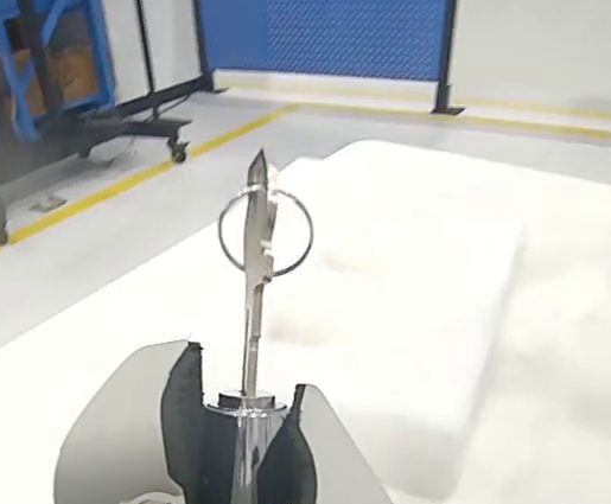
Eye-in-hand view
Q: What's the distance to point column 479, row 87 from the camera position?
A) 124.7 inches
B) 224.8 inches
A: A) 124.7 inches
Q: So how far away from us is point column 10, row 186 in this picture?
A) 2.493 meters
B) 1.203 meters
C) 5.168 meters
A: A) 2.493 meters
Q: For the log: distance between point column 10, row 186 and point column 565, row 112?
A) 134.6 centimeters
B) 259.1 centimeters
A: B) 259.1 centimeters
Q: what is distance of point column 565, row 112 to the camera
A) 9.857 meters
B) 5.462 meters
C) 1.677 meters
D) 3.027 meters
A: D) 3.027 meters
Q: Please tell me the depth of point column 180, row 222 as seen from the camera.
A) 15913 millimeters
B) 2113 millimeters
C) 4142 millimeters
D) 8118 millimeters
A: B) 2113 millimeters
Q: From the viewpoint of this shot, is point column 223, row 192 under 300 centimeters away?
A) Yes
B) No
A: A) Yes
